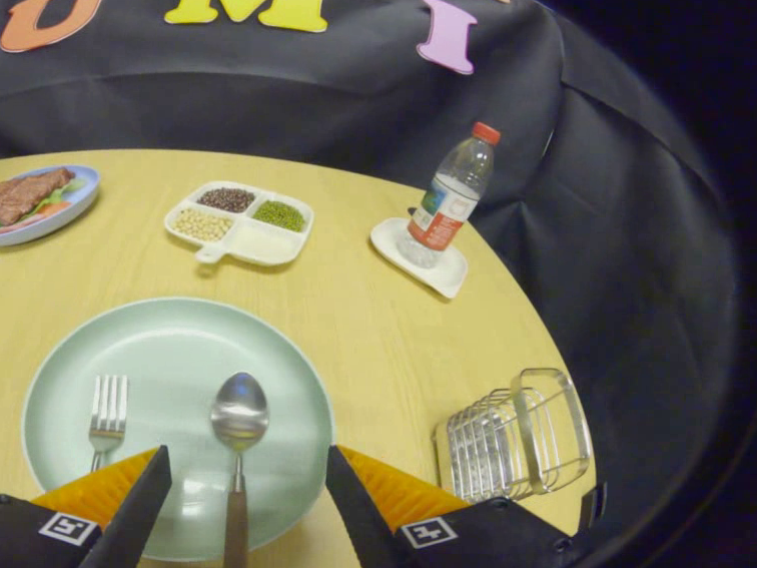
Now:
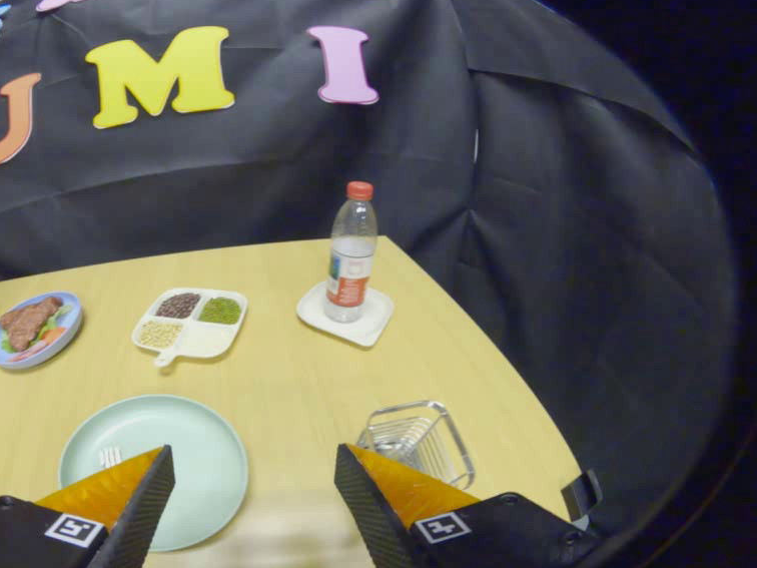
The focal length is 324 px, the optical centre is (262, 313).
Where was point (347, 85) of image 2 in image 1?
[447, 51]
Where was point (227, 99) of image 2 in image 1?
[320, 25]
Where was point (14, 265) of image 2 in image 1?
[28, 145]
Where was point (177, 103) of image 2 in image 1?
[265, 16]
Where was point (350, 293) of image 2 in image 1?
[442, 233]
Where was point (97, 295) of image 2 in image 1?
[121, 175]
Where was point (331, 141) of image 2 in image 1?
[408, 96]
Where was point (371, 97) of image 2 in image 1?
[467, 69]
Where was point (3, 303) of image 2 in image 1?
[2, 173]
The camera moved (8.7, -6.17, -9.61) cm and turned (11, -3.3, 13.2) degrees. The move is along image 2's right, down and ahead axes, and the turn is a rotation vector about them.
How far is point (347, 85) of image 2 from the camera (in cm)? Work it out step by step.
In image 1: (447, 51)
Lens distortion: too large to triangulate
Depth ≈ 61.9 cm
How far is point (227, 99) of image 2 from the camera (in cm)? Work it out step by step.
In image 1: (320, 25)
Lens distortion: too large to triangulate
Depth ≈ 62.1 cm
